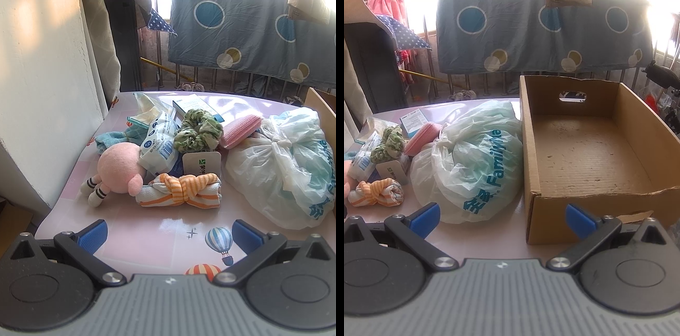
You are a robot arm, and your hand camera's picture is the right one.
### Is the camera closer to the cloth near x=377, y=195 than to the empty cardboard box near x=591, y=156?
yes

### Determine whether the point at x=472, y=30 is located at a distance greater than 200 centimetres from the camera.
no

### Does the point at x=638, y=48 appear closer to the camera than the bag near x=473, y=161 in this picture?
no

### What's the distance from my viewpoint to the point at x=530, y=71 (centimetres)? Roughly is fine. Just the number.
124

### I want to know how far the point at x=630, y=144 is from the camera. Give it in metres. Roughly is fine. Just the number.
0.45

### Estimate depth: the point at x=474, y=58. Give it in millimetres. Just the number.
1166

